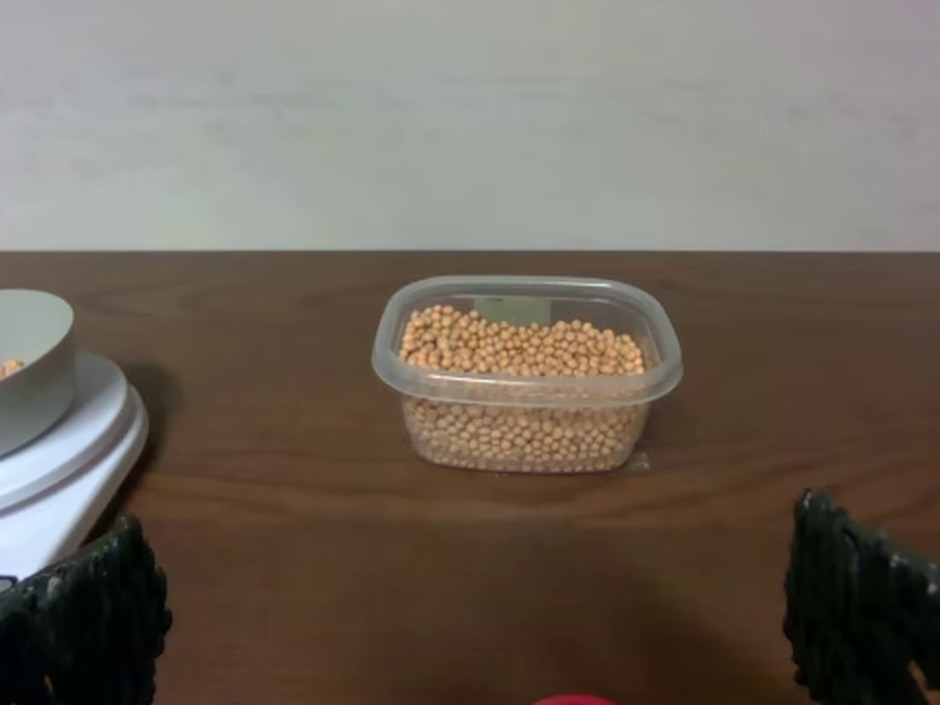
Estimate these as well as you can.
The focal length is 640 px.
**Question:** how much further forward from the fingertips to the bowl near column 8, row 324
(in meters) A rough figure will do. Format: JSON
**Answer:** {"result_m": 0.26}

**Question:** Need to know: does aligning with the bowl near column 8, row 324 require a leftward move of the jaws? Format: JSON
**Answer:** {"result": true}

